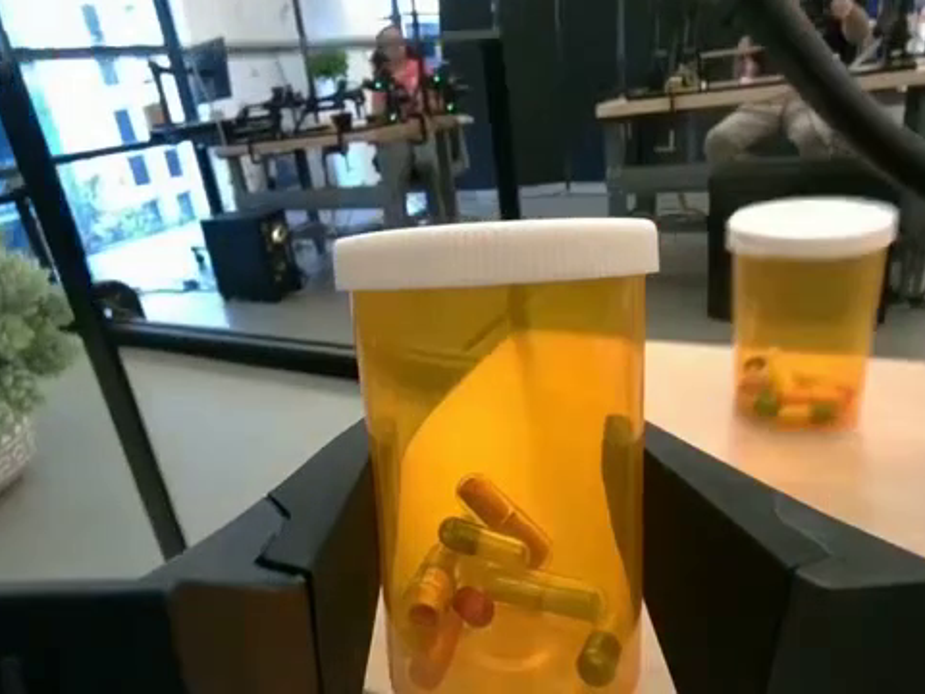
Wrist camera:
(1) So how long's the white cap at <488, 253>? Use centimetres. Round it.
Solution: 4
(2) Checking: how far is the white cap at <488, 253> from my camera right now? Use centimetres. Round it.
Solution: 7
